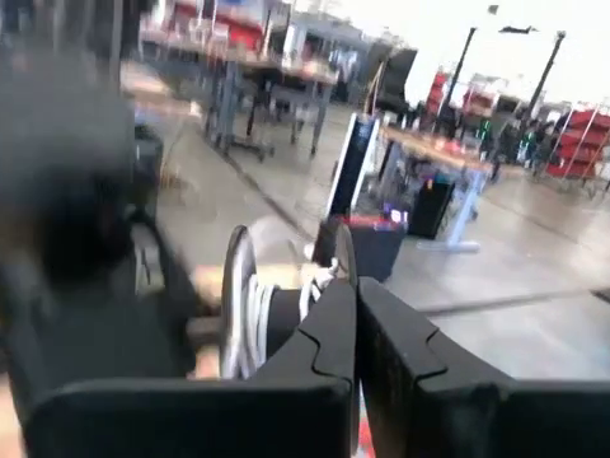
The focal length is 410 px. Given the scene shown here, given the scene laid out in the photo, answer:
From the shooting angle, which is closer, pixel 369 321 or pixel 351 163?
pixel 369 321

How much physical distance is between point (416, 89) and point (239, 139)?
2.130m

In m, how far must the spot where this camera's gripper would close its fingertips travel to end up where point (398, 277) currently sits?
2.710

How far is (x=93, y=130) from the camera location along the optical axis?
0.154 metres

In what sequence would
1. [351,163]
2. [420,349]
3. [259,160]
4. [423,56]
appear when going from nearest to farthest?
[420,349] → [351,163] → [423,56] → [259,160]

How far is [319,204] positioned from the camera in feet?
12.223

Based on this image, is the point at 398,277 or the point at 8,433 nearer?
the point at 8,433

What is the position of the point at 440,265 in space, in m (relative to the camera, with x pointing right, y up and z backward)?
(1.030, -0.273, -3.085)

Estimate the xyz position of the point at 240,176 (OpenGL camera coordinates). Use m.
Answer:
(-0.610, 0.508, -3.960)

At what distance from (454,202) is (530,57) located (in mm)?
1798

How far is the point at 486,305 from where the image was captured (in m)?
2.640

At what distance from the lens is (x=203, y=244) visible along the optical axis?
8.387 ft

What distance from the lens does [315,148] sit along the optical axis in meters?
5.427

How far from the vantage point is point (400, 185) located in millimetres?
3583

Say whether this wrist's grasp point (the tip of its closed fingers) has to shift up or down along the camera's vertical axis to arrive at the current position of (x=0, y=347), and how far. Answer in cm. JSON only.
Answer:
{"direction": "down", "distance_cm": 10.5}

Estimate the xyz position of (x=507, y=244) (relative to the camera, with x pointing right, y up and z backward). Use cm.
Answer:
(194.0, -15.0, -385.4)

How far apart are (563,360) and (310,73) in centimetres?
383.4

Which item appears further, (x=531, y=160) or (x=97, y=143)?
(x=531, y=160)

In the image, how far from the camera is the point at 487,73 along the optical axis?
161.99 inches

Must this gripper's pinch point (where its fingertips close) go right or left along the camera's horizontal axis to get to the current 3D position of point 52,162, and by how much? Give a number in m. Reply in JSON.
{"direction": "left", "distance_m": 0.103}

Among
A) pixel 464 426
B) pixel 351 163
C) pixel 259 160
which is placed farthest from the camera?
pixel 259 160

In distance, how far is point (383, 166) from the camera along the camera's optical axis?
371.9 centimetres

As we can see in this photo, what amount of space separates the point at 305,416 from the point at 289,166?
4717 millimetres

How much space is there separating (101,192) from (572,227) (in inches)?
230.25

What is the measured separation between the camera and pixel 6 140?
5.60 inches

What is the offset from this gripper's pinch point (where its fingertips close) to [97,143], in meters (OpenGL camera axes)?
(-0.090, 0.049, -0.043)

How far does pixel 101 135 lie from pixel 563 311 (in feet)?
10.893
